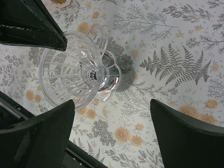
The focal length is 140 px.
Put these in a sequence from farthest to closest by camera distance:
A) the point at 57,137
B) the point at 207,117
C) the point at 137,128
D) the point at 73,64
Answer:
1. the point at 137,128
2. the point at 207,117
3. the point at 73,64
4. the point at 57,137

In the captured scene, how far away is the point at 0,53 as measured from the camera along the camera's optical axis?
0.541 meters

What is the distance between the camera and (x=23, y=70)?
19.63 inches

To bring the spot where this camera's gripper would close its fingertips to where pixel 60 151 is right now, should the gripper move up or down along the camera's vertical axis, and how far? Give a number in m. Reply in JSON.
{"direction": "down", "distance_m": 0.033}

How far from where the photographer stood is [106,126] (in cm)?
38.8

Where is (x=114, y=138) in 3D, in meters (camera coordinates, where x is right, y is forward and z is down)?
(0.002, 0.381, 0.149)

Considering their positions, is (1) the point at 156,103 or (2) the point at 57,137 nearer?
(2) the point at 57,137

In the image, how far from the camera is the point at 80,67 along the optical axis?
0.684 feet

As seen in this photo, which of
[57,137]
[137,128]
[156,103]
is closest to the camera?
[57,137]

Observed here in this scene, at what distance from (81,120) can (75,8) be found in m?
0.345

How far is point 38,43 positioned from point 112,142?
313mm

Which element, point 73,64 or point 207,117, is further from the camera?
point 207,117

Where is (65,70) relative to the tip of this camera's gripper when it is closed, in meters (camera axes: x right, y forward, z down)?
(-0.069, 0.056, -0.043)

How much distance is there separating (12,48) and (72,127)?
386mm

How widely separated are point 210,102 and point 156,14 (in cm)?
24.4

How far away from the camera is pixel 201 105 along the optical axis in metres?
0.308

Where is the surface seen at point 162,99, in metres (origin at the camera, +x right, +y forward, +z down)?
(0.120, 0.337, 0.035)

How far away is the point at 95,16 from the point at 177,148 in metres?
0.401

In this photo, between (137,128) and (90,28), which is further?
(90,28)

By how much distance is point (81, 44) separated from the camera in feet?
0.616

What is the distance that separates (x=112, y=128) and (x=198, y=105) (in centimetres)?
22.4

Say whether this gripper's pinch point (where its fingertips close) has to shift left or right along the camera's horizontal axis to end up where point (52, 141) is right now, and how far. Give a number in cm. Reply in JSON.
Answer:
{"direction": "left", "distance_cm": 4.1}

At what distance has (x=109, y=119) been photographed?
15.15 inches

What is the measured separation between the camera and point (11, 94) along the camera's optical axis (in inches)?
20.57

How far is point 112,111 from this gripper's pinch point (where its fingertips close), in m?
0.239

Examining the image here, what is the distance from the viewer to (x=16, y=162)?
0.064 m

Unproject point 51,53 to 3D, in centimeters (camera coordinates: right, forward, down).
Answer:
(-8.8, 19.2, -4.5)
